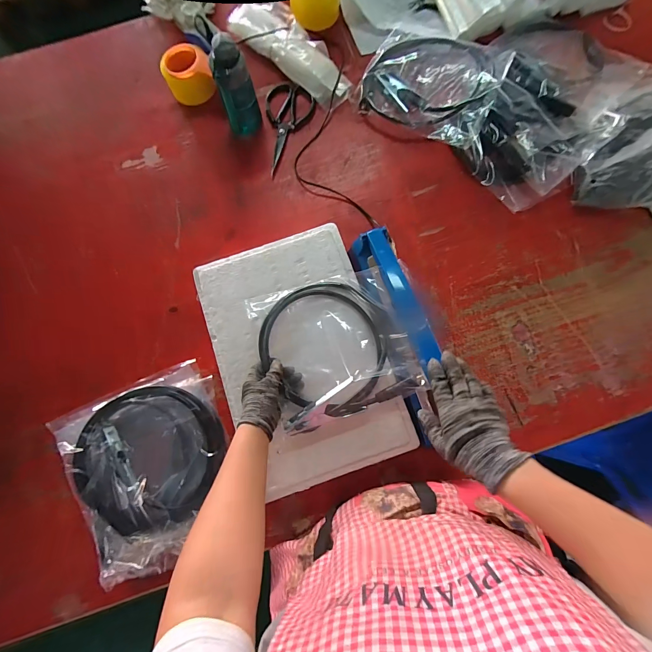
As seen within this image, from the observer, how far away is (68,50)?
747mm

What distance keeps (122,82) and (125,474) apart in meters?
0.85

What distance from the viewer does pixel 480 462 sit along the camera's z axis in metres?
0.35

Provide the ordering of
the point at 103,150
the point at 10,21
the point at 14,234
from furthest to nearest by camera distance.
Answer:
the point at 10,21
the point at 103,150
the point at 14,234

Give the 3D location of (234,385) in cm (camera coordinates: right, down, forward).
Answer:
(-15.5, 10.2, 54.8)

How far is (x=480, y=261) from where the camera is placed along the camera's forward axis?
65.4cm

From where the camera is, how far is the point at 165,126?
714mm

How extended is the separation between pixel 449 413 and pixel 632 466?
2.424 feet

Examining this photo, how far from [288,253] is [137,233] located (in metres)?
0.34

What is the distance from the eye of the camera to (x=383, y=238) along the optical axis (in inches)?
21.59

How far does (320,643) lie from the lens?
0.732 ft

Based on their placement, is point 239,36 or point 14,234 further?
point 239,36

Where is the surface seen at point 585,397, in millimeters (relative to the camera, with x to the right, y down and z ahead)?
(471, 129, 585)

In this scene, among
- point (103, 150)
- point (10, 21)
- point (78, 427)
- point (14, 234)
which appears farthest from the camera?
point (10, 21)

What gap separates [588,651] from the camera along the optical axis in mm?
180

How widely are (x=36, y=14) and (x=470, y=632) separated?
2.52 metres

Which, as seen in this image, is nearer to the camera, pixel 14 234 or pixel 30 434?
pixel 30 434

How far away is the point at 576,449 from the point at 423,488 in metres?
0.64

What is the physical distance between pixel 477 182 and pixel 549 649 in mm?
706

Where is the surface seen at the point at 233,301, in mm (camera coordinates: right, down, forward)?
(-163, -44, 574)

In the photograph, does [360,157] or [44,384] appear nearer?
[44,384]

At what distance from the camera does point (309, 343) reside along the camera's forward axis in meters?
0.54

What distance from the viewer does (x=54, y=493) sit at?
22.90 inches
